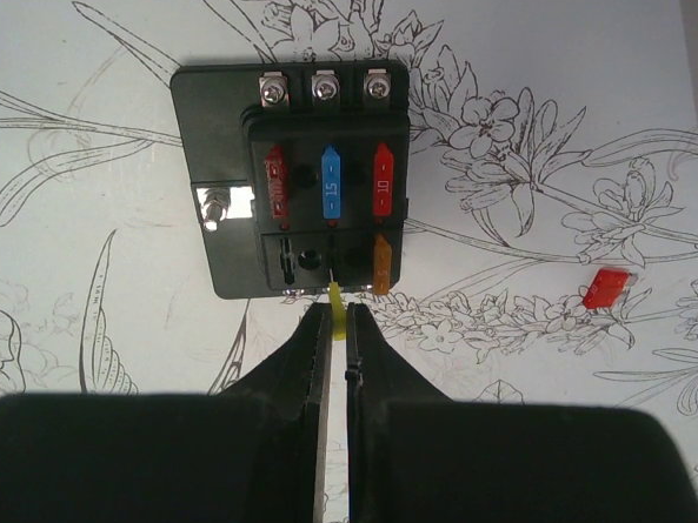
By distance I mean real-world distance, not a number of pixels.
Between point 446,229 and point 127,381, the distance is 15.7 centimetres.
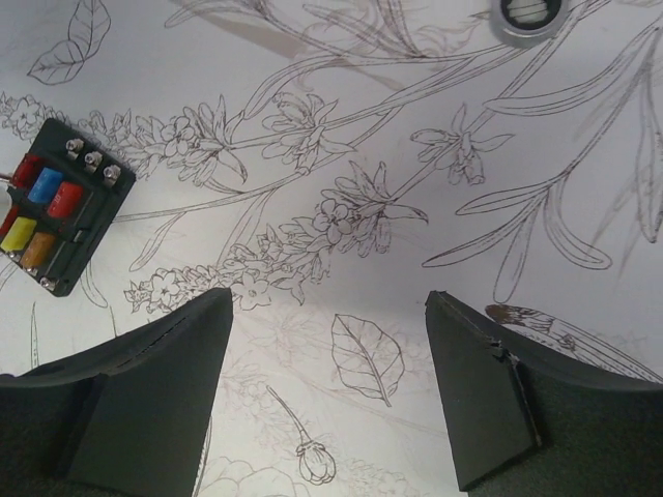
Between point 114,96 and point 124,127, the distance is 2.1 centimetres.
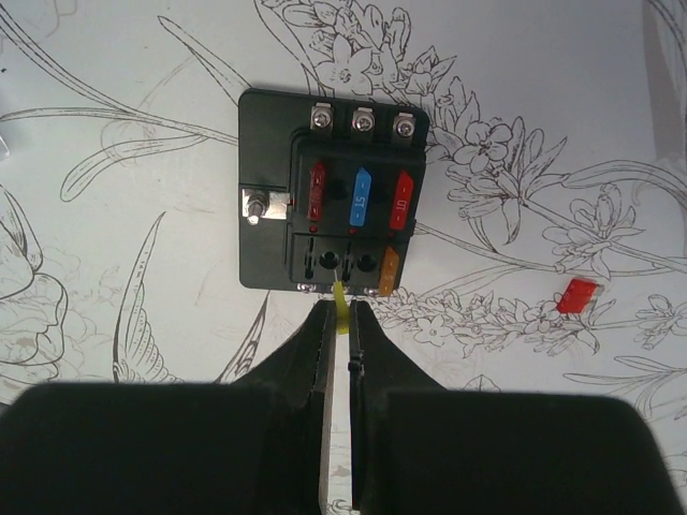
Between point 398,266 and point 620,433, the distance is 14.0 centimetres.
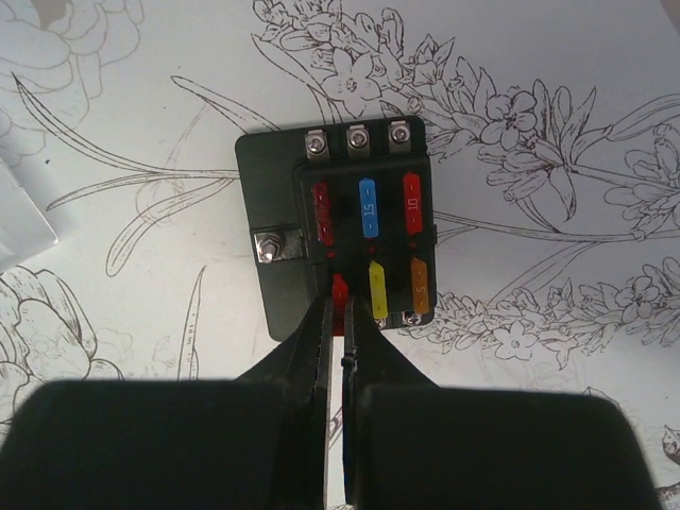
Between point 242,317 and point 564,151, the distance is 14.7 centimetres.
